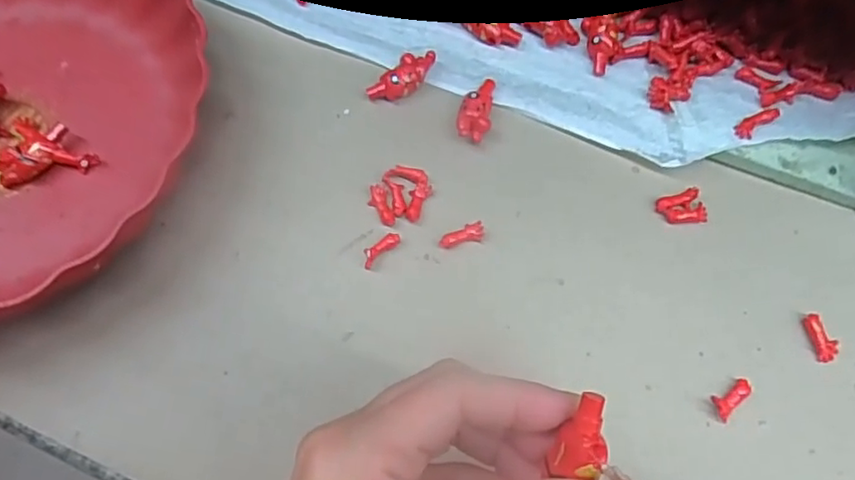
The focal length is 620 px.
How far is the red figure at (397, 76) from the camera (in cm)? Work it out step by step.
Endpoints: (380, 99), (432, 50)
Actual span ≈ 4.1 cm
Span in the image = sqrt((432 - 380)^2 + (99 - 50)^2) = 71 px
Distance = focal length * actual span / span in the image = 620 * 4.1 / 71 = 35.8 cm
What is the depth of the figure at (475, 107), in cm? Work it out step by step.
Endpoints: (486, 79), (478, 143)
Actual span ≈ 3.6 cm
Span in the image = sqrt((486 - 478)^2 + (143 - 79)^2) = 64 px
Distance = focal length * actual span / span in the image = 620 * 3.6 / 64 = 34.9 cm
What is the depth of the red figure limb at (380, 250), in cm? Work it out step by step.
Endpoints: (364, 266), (399, 235)
Actual span ≈ 2.4 cm
Span in the image = sqrt((399 - 364)^2 + (266 - 235)^2) = 47 px
Distance = focal length * actual span / span in the image = 620 * 2.4 / 47 = 31.7 cm
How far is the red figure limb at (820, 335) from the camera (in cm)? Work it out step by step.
Endpoints: (811, 312), (832, 361)
Actual span ≈ 2.6 cm
Span in the image = sqrt((832 - 811)^2 + (361 - 312)^2) = 53 px
Distance = focal length * actual span / span in the image = 620 * 2.6 / 53 = 30.4 cm
